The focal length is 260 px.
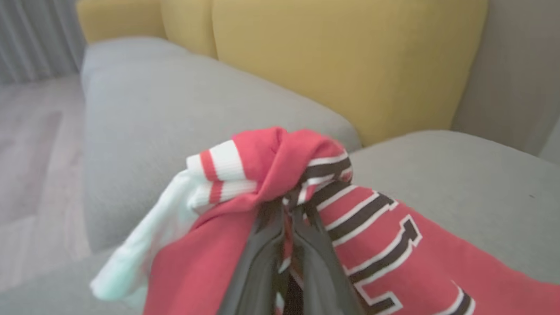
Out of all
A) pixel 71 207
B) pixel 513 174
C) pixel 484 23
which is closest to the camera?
pixel 513 174

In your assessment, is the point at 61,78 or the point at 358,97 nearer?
the point at 358,97

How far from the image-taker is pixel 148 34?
2265 millimetres

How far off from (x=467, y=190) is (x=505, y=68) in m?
0.524

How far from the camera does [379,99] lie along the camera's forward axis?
0.599 m

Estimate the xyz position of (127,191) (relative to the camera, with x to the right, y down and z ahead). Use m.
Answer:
(-0.236, 0.053, 0.403)

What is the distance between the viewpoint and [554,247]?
0.226m

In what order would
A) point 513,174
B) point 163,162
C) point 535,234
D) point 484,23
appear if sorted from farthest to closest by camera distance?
point 484,23, point 163,162, point 513,174, point 535,234

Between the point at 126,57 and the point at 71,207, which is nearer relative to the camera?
the point at 71,207

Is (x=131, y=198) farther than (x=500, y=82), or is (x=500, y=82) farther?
(x=500, y=82)

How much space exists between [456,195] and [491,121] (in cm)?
54.1

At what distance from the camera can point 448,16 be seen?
1.732 ft

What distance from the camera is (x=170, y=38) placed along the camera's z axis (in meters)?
2.176

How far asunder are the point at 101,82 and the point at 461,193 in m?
1.118

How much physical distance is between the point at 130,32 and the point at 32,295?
8.253 ft

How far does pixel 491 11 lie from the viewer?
615 millimetres

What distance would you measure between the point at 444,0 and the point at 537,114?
371 mm

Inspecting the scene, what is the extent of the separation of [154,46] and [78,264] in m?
1.664

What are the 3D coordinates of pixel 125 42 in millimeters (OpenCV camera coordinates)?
(-1061, -793, 1831)

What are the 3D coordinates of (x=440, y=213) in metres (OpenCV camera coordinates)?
(0.173, 0.060, 0.270)

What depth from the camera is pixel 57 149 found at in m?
1.282

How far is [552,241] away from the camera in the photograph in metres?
0.232

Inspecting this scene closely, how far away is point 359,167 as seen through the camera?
37.1 cm
